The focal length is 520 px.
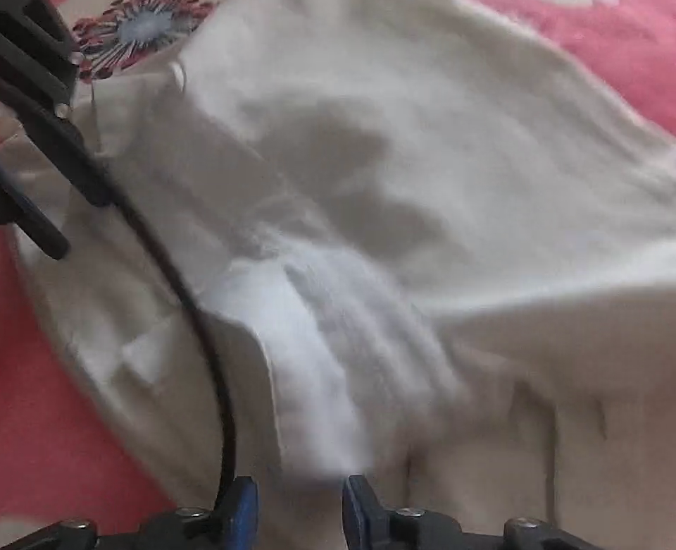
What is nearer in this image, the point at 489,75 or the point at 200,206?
the point at 200,206

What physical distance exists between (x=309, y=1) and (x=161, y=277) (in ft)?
0.773

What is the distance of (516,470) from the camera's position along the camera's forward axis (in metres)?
0.216

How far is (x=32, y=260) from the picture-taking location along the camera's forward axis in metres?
0.245

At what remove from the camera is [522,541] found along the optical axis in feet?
0.254

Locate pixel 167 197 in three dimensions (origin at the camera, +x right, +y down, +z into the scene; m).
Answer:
(-0.086, -0.041, 0.256)

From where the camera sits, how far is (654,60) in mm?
453

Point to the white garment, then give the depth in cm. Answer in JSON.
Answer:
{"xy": [446, 177], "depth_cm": 28.2}

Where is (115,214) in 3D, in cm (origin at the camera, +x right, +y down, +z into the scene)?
(-11.1, -3.4, 24.8)

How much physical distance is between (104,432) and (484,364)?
17.3cm

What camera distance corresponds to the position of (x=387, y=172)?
0.905 ft

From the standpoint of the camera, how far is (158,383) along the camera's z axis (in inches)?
8.44

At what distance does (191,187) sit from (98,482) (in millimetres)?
149

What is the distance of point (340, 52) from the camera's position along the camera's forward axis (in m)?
0.324

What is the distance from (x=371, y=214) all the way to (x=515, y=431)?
127mm

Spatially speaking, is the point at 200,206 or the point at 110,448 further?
the point at 200,206

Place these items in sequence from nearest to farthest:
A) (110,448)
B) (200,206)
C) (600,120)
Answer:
(110,448)
(200,206)
(600,120)

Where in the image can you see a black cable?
(193, 302)

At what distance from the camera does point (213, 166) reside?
0.845 feet
